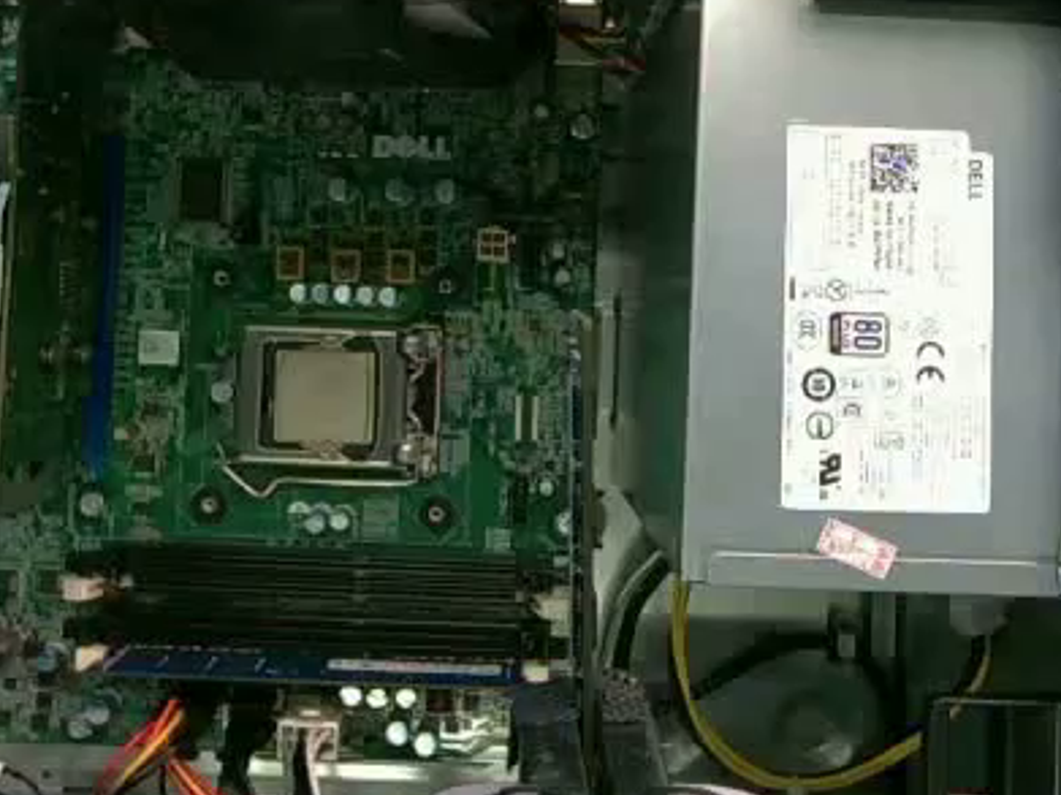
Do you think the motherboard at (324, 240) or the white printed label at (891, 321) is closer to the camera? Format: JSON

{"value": "white printed label"}

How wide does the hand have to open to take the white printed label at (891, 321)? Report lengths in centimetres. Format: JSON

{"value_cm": 4.2}

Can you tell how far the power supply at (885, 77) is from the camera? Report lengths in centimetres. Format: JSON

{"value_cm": 22.1}

